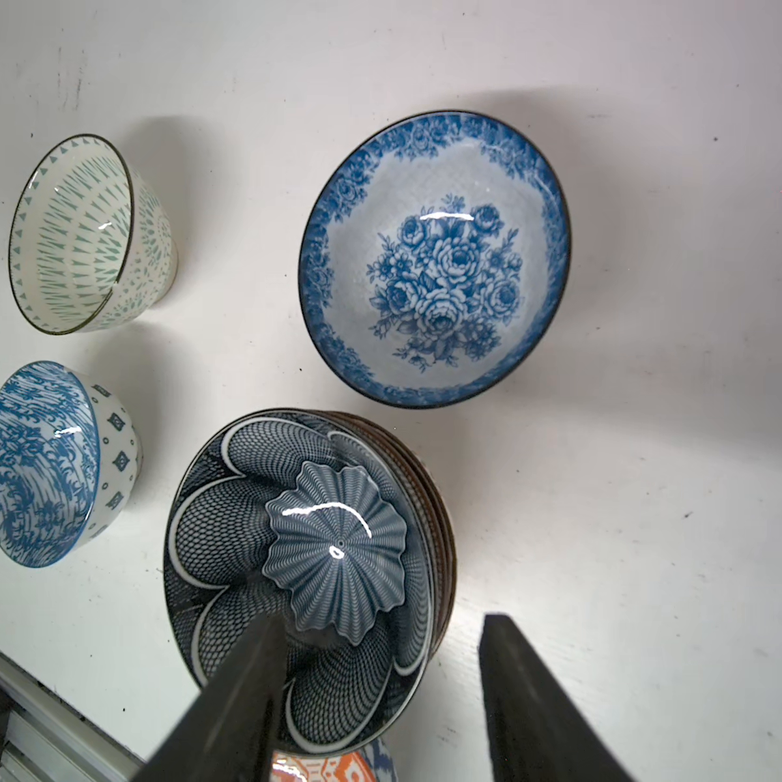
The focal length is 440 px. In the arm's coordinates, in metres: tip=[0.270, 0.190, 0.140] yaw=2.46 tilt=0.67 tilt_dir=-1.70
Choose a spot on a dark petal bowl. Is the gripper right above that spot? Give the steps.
Dark petal bowl: at (333, 534)
Spot straight below the gripper: (431, 575)
Error right in the image: about -0.055 m
Error up in the image: about -0.001 m
Image right, in the arm's axes = (cos(yaw), sin(yaw)) = (cos(2.46), sin(2.46)) = (-0.777, 0.630)
Image up, in the arm's axes = (-sin(yaw), cos(yaw)) = (-0.630, -0.777)
Move = error right * image right + error up * image up = -0.055 * (-0.777, 0.630) + (-0.001) * (-0.630, -0.777) = (0.043, -0.034) m
Goal = tip + move = (0.270, 0.190) + (0.043, -0.034) = (0.313, 0.156) m
Distance to move = sqrt(0.043^2 + (-0.034)^2) = 0.055 m
Lined up (within 0.02 m)? 0.055 >= 0.02, so no
